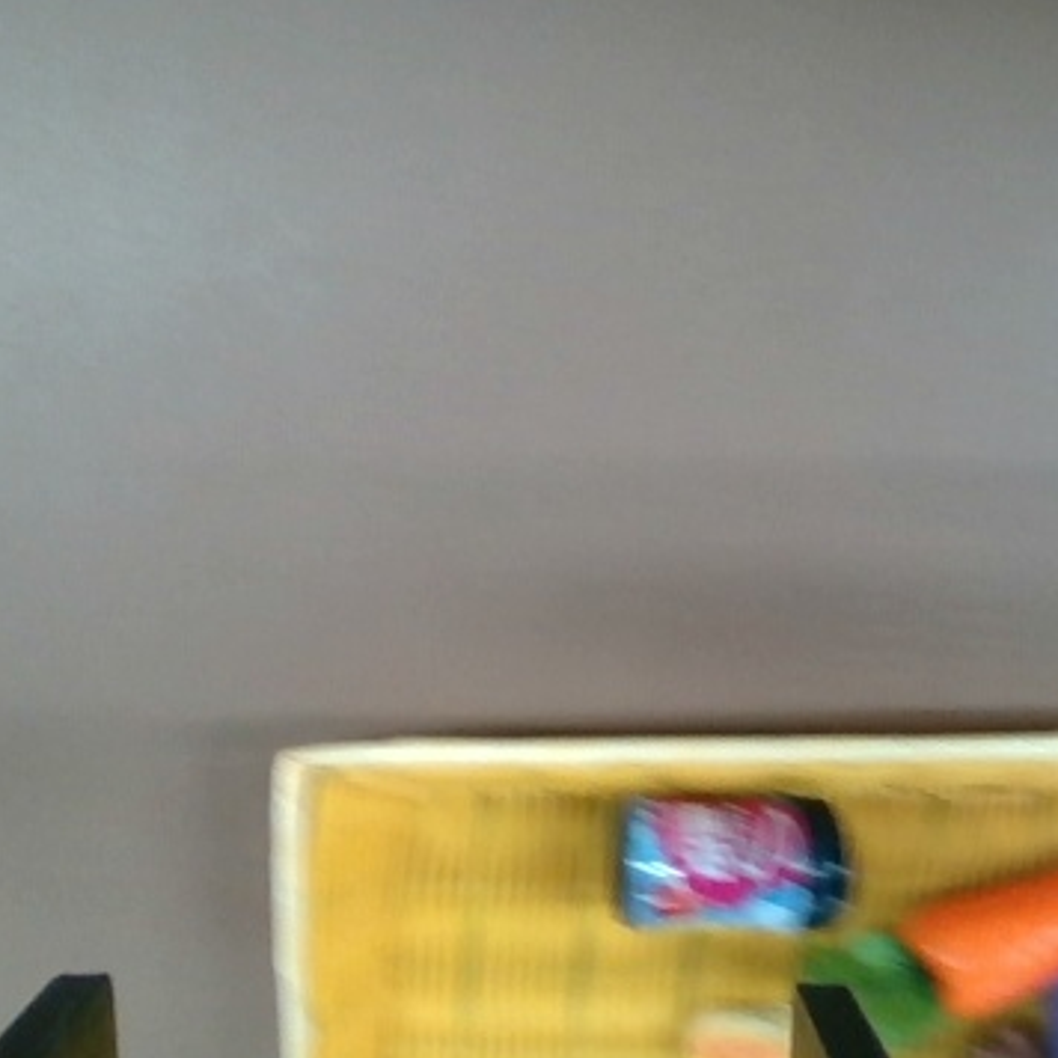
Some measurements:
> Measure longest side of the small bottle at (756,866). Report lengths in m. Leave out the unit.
0.081
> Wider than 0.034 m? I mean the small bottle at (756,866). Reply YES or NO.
YES
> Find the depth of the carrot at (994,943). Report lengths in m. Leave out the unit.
0.419
